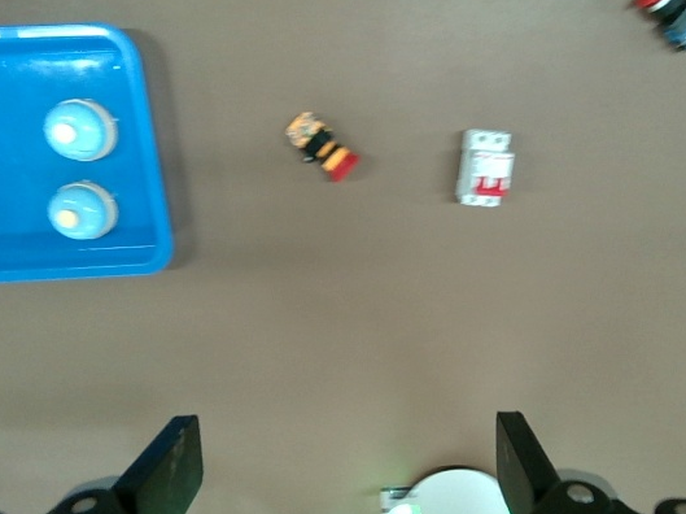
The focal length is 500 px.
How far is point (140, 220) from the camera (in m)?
0.576
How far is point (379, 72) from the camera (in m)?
0.529
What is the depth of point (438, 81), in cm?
53.3
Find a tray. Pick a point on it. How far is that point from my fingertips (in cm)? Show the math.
Where the fingertips would meet: at (348, 422), depth ≈ 16.4 cm
Tray: at (132, 257), depth ≈ 57.0 cm
Forward = object depth − fingertip depth = 57.0 − 16.4 = 40.6 cm
Right of the fingertips ≈ -27.3 cm
Down from the fingertips ≈ -3.9 cm
Total distance = √(forward² + right² + down²) = √(40.6² + (-27.3)² + (-3.9)²) = 49.1 cm
